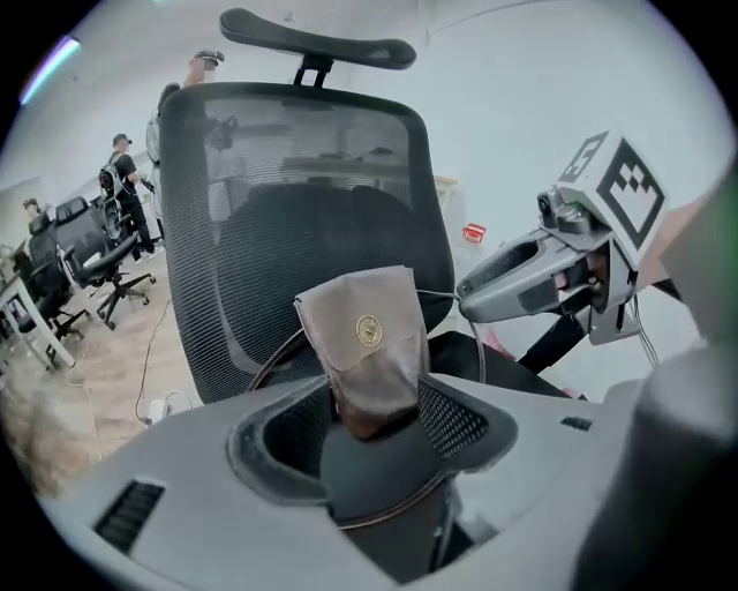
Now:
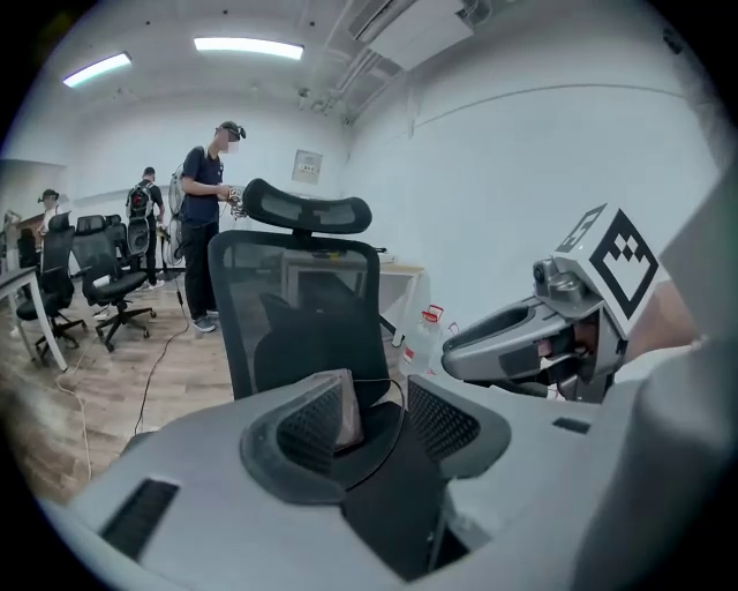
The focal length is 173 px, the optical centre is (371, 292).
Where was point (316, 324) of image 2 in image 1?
[340, 192]
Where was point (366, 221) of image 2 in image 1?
[405, 58]
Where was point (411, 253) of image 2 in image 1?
[438, 166]
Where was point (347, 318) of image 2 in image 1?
[391, 190]
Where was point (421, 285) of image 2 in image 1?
[455, 202]
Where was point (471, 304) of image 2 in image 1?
[519, 222]
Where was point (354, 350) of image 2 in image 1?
[407, 243]
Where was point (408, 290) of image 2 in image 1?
hidden
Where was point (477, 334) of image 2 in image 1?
moved
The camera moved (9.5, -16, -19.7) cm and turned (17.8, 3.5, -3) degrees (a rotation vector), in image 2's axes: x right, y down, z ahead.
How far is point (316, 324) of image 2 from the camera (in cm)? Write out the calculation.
Same point in image 1: (340, 192)
Lens distortion: too large to triangulate
Depth ≈ 46.0 cm
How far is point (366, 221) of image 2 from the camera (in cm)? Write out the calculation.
Same point in image 1: (405, 58)
Lens distortion: too large to triangulate
Depth ≈ 50.3 cm
